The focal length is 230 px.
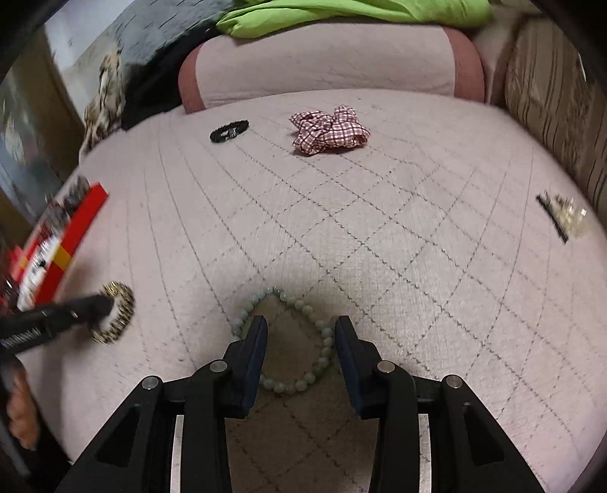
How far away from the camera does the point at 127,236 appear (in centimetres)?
20.7

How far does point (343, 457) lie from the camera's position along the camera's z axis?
82 millimetres

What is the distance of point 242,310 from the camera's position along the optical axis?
0.138 meters

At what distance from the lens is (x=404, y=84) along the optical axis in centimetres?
36.4

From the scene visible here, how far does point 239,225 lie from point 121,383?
0.518 ft

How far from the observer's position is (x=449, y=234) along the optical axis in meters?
0.144

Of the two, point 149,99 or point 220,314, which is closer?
point 220,314

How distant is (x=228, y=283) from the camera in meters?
0.153

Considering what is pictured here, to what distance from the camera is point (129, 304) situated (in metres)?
0.151

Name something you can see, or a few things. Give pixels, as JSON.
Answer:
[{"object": "pale bead bracelet", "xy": [288, 338]}]

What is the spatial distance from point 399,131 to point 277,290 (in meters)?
0.242

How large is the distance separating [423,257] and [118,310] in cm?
23.7

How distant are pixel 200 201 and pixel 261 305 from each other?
13.8 cm

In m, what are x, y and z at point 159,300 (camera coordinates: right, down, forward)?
(-0.106, 0.029, 0.152)

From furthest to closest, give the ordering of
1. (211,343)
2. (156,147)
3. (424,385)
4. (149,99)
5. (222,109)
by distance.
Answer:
(149,99)
(222,109)
(156,147)
(211,343)
(424,385)

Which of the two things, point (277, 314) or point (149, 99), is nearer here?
point (277, 314)

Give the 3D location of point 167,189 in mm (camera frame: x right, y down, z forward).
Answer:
(-162, -88, 244)

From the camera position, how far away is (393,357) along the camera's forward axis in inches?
4.24
